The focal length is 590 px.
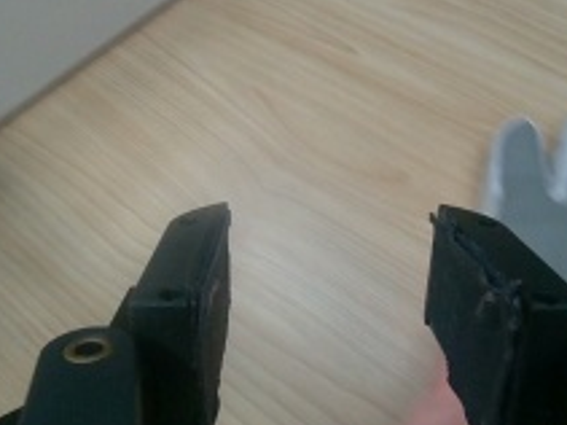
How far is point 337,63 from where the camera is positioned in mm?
335

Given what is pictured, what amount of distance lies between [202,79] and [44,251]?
0.13 m

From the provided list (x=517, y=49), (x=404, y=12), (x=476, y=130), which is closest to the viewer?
(x=476, y=130)

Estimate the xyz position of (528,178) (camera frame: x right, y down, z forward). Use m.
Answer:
(0.104, -0.014, 0.249)

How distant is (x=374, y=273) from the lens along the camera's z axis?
0.842ft

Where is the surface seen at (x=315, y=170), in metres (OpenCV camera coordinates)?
(0.016, -0.020, 0.291)

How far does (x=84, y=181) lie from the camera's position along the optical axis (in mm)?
296

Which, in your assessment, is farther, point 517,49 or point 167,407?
point 517,49

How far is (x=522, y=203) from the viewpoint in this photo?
0.24 m

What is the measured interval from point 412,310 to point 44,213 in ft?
0.59

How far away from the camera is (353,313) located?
0.809 feet

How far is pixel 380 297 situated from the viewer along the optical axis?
9.85 inches

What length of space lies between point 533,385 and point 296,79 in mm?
273

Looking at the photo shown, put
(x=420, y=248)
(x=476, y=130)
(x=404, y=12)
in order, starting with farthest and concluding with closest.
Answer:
(x=404, y=12) → (x=476, y=130) → (x=420, y=248)

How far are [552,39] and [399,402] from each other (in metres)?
0.23

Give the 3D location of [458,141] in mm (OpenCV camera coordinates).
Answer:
(88, -36, 297)

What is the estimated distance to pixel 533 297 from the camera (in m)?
0.07

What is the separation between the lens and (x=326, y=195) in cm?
28.3

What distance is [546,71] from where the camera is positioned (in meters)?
0.32

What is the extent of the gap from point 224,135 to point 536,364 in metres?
0.25

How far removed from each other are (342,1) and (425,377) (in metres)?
0.24

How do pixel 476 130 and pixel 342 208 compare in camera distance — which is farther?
pixel 476 130

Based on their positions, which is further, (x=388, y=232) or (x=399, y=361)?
(x=388, y=232)
